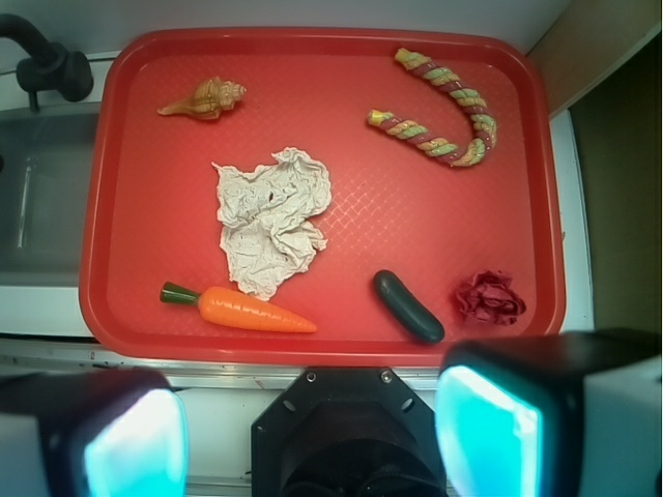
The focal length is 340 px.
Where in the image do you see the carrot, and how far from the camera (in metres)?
[255, 308], 0.276 metres

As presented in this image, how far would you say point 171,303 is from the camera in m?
0.29

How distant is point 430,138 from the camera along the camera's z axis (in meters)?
0.29

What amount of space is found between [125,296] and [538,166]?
1.238 ft

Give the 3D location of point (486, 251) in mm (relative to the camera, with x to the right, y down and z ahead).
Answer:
(148, -2, 291)

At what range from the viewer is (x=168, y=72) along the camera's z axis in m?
0.30

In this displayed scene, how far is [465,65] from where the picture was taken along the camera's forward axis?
305mm

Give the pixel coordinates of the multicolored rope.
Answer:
(483, 125)

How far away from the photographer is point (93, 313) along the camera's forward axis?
27.3 centimetres

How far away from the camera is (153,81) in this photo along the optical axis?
302mm

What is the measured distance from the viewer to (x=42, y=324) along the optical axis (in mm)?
291

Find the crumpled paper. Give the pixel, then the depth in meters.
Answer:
(270,220), 0.274 meters

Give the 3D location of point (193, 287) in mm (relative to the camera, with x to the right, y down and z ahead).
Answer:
(-103, 29, 288)

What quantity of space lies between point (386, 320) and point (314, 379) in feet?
0.25

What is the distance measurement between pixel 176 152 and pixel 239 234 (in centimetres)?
9.5

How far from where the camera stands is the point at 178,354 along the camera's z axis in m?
0.28

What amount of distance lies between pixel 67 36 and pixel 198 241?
0.23 m
